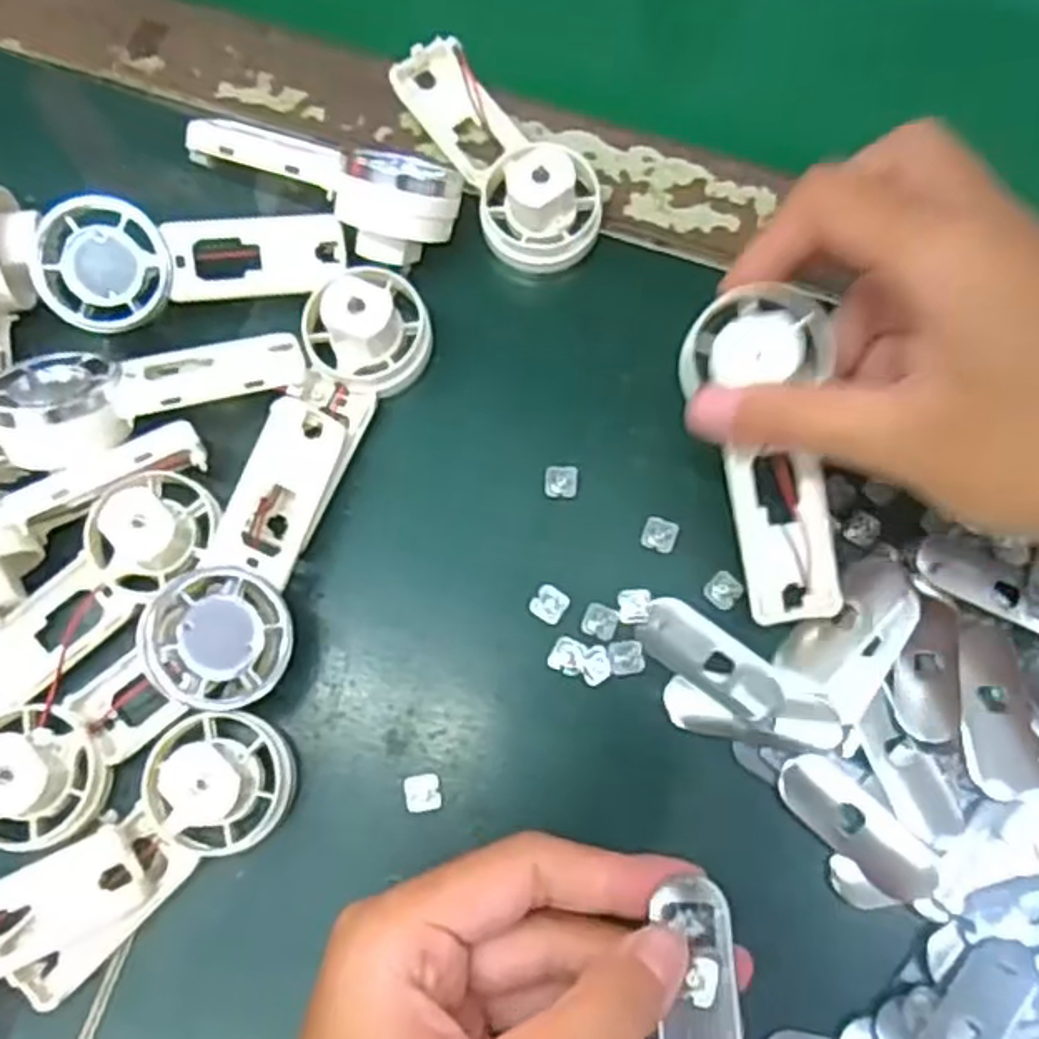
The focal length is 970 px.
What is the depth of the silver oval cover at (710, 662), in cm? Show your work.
Edge pixels: (646, 611), (782, 707)
True span ≈ 5.0 cm
Span in pixels = √((782 - 646)² + (707 - 611)²) = 166 px
Distance from the camera = focal length × true span / span in pixels = 970 × 5.0 / 166 = 29.2 cm
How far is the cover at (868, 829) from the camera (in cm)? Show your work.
Edge pixels: (787, 760), (931, 895)
True span ≈ 5.7 cm
Span in pixels = √((931 - 787)² + (895 - 760)²) = 197 px
Distance from the camera = focal length × true span / span in pixels = 970 × 5.7 / 197 = 28.1 cm
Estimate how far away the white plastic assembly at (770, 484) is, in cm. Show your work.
Edge pixels: (753, 284), (766, 627)
True span ≈ 9.7 cm
Span in pixels = √((766 - 753)² + (627 - 284)²) = 343 px
Distance from the camera = focal length × true span / span in pixels = 970 × 9.7 / 343 = 27.4 cm
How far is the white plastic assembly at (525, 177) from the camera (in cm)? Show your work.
Edge pixels: (435, 37), (574, 266)
True span ≈ 8.9 cm
Span in pixels = √((574 - 435)² + (266 - 37)²) = 268 px
Distance from the camera = focal length × true span / span in pixels = 970 × 8.9 / 268 = 32.2 cm
